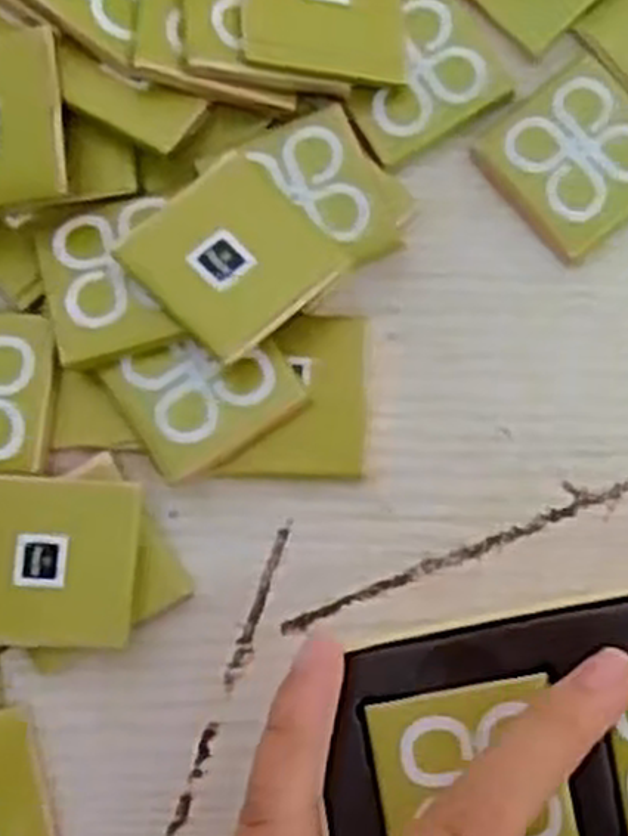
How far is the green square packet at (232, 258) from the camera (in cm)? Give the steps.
Opposite edges: (173, 196), (291, 318)
Physical size ~ 3.7 cm
Apparent size = sqrt((291 - 173)**2 + (318 - 196)**2) = 170 px
Focal length ~ 1150 px
Distance = focal length * physical size / apparent size = 1150 * 3.7 / 170 = 25.0 cm
